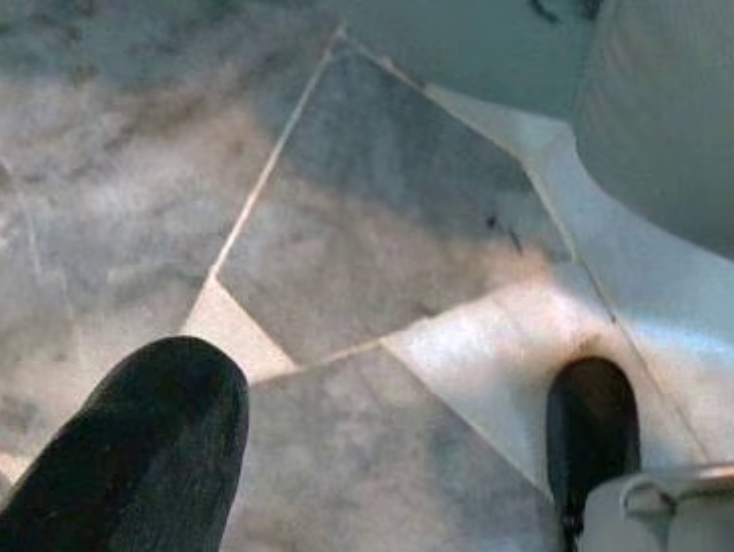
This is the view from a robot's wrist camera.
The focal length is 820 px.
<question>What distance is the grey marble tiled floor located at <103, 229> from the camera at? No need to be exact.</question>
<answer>721 millimeters</answer>
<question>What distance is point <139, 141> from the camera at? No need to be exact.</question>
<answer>713 millimeters</answer>
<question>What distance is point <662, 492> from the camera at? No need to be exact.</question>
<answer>309 millimeters</answer>
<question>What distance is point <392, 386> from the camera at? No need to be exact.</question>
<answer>652 millimeters</answer>
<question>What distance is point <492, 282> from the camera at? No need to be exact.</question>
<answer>632 millimeters</answer>
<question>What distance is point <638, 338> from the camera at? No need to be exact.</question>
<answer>603 millimeters</answer>
